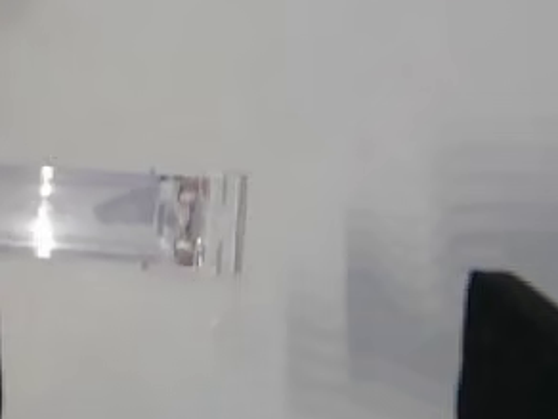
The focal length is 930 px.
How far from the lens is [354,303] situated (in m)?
0.362

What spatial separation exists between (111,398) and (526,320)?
0.914ft

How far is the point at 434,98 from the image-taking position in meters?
0.367

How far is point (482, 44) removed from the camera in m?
0.368

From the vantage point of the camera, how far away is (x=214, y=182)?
36.6cm

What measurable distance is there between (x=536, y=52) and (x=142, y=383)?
199 mm

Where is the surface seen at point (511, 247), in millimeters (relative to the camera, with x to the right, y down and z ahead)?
(88, 14, 363)

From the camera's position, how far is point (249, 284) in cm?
36.3

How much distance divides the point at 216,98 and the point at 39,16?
0.081m

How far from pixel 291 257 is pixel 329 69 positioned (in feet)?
0.248

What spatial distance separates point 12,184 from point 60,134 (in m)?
0.027

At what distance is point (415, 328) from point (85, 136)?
5.85 inches

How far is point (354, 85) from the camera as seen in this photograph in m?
0.368

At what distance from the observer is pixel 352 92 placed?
368 mm

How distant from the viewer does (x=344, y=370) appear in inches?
14.21

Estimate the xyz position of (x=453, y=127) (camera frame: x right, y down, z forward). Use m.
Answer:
(0.068, -0.032, 0.366)

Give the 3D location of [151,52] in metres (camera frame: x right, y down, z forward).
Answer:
(-0.051, -0.063, 0.369)

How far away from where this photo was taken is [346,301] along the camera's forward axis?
0.363 meters
